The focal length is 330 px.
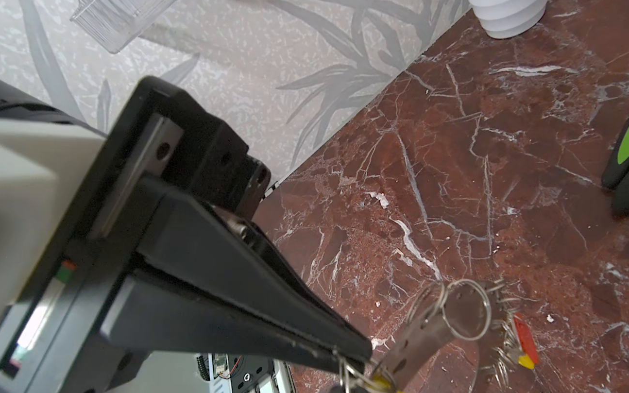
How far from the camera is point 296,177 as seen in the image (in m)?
0.68

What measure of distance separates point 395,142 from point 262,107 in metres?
0.30

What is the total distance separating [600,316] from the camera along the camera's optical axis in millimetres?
271

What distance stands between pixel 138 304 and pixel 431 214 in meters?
0.40

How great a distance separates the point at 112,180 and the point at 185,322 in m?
0.05

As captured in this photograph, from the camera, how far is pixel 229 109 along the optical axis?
685 mm

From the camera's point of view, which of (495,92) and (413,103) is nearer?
(495,92)

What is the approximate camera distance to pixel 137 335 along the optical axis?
0.320 ft

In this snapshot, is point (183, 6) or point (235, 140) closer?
point (235, 140)

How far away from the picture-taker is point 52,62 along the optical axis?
57.0 centimetres

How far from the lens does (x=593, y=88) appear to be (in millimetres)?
392

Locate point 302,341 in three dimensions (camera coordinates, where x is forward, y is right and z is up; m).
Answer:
(0.105, -0.004, -0.044)

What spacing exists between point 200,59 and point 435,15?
49.1cm

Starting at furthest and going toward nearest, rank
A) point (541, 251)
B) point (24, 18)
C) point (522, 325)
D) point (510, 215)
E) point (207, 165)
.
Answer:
1. point (24, 18)
2. point (510, 215)
3. point (541, 251)
4. point (522, 325)
5. point (207, 165)

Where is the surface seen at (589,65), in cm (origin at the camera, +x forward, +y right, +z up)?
(41.2, 36.7, 16.3)

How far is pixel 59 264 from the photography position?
105mm

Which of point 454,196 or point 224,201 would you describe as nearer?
point 224,201

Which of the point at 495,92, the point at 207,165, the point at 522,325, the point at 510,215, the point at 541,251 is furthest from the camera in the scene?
the point at 495,92

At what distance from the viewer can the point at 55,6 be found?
53.6 centimetres

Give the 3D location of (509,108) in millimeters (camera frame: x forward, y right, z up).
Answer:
(453, 282, 118)

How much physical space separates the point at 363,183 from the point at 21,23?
55.3 cm

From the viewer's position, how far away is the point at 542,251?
0.33 m

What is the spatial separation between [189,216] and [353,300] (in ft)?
1.22
